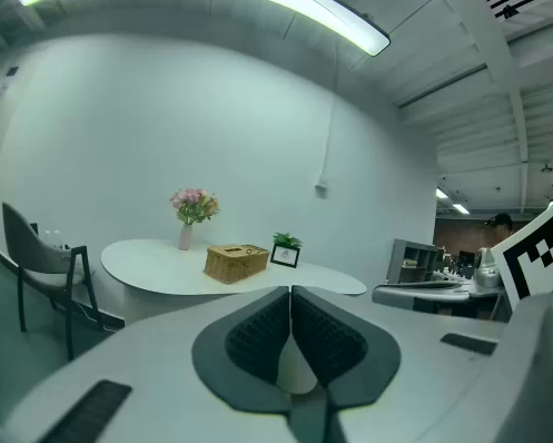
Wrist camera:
### Can you tell how far the spot at (216,141) is from the camera (cm)?
100.9cm

### How far from the camera would you say the spot at (333,53) is (cm)?
118.7cm

### What is the Euclidean distance between the spot at (333,53) and the spot at (352,57) (cm)?
20.4cm

